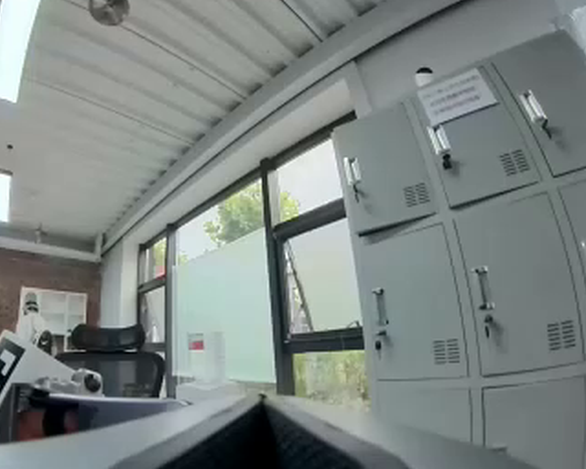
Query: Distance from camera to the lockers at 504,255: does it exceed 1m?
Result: no
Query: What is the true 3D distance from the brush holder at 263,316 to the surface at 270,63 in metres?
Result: The camera can't see the brush holder from here.
